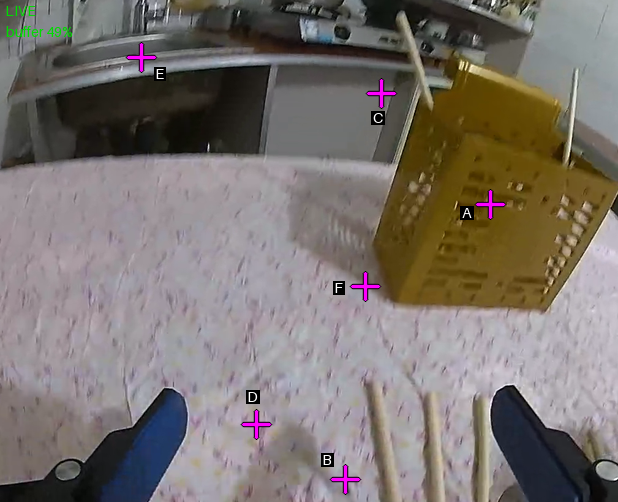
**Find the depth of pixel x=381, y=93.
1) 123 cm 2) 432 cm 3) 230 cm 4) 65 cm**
1

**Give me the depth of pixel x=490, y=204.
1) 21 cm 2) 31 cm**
1

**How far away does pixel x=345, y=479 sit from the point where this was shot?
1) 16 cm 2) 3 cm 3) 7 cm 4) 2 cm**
1

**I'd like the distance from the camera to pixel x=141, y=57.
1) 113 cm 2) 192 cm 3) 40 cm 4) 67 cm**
4

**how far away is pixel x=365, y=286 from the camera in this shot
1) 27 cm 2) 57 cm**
1

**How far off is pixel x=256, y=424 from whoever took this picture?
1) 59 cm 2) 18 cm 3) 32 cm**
2

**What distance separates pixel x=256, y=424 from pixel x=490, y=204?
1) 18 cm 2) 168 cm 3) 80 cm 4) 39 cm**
1

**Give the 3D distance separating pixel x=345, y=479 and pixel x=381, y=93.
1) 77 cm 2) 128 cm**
2

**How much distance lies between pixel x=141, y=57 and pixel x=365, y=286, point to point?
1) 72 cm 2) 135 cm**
1

